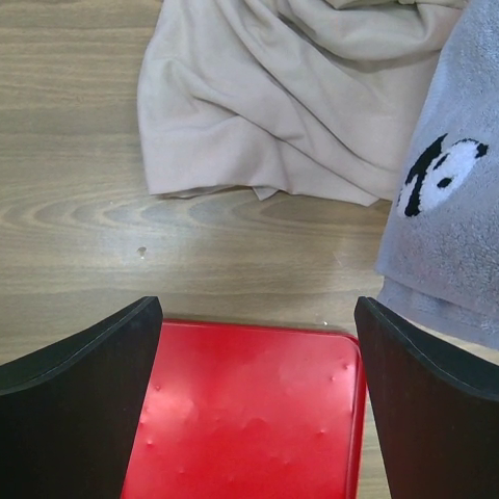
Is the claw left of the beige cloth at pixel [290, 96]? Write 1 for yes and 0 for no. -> 1
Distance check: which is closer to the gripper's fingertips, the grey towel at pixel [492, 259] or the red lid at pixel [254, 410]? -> grey towel
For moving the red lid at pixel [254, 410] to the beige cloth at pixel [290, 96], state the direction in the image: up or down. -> up
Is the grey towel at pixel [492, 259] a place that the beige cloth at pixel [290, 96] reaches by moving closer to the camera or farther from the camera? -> closer
